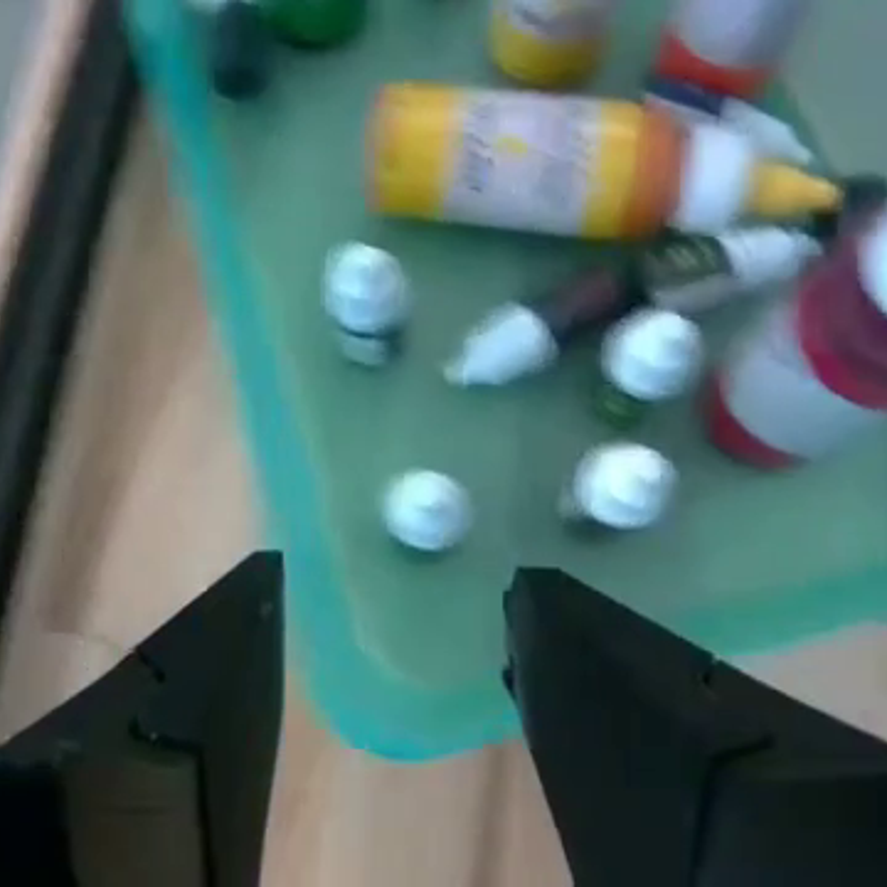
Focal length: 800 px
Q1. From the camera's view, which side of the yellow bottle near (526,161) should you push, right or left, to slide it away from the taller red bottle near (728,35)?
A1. right

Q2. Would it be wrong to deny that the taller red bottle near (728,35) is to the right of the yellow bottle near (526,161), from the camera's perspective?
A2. yes

